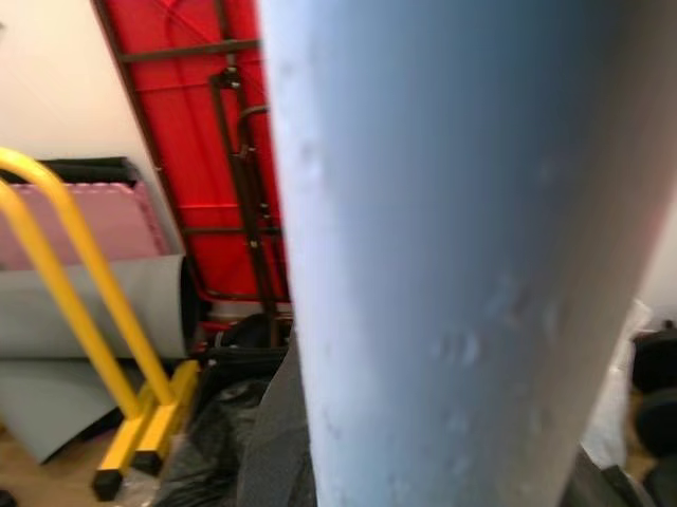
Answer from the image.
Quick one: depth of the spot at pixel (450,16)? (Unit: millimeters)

approximately 75 mm

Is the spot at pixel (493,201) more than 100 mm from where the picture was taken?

nope

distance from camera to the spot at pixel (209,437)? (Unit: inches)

approximately 32 in

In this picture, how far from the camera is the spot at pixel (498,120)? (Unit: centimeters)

approximately 8 cm

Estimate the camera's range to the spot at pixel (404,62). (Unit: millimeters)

approximately 76 mm

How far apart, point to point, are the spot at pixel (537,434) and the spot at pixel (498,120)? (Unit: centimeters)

approximately 7 cm

